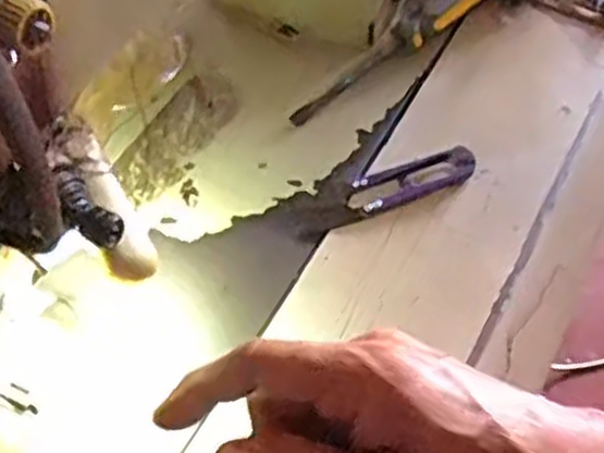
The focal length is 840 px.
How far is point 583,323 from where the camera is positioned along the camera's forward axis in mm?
1249

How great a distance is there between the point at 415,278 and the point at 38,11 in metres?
0.25

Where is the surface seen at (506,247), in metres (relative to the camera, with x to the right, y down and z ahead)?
(0.106, 0.011, 0.429)

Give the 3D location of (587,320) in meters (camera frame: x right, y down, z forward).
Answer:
(0.434, 0.143, 1.253)

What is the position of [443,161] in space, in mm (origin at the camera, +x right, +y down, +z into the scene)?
(76, -35, 447)

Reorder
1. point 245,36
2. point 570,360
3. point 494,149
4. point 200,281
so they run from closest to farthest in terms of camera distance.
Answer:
point 200,281 → point 494,149 → point 245,36 → point 570,360

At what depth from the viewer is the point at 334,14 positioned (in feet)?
1.63

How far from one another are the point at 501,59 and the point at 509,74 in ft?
0.04

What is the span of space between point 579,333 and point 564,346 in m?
0.04

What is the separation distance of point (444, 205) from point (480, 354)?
0.275 ft

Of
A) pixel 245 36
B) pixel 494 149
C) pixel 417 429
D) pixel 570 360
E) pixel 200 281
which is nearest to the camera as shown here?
pixel 417 429

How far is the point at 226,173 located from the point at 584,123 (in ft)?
0.67

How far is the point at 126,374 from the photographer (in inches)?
15.23

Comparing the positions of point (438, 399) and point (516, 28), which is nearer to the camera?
point (438, 399)

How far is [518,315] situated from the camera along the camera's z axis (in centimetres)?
40.7

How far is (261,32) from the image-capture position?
513 mm

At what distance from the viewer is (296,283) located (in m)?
0.42

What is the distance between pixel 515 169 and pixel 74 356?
25.0 cm

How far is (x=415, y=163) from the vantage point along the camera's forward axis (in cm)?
44.8

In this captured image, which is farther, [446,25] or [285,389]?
[446,25]

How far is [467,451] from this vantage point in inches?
10.07

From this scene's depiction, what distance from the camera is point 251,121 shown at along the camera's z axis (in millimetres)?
479

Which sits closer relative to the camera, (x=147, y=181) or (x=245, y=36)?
(x=147, y=181)
